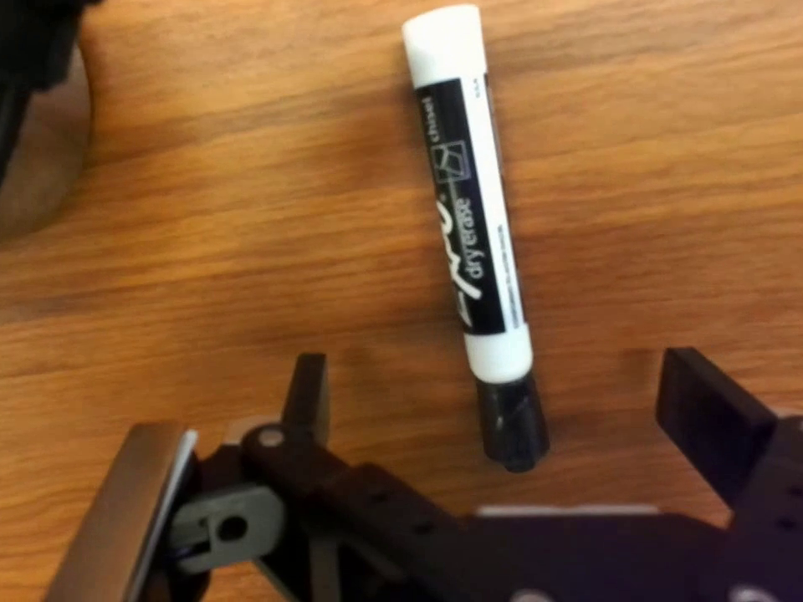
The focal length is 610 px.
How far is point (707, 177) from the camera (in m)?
0.158
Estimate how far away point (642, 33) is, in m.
0.151
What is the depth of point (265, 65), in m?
0.164
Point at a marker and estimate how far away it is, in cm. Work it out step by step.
Pixel: (443, 32)
Endpoints: (445, 245), (510, 235)
Apparent size = sqrt((510 - 445)^2 + (245 - 235)^2) = 66 px
Actual size ≈ 1.6 cm
Distance = focal length * actual size / apparent size = 610 * 1.6 / 66 = 14.8 cm
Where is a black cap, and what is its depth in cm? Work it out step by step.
Pixel: (510, 408)
Endpoints: (481, 427), (543, 419)
Apparent size = sqrt((543 - 481)^2 + (427 - 419)^2) = 63 px
Actual size ≈ 1.7 cm
Distance = focal length * actual size / apparent size = 610 * 1.7 / 63 = 16.5 cm
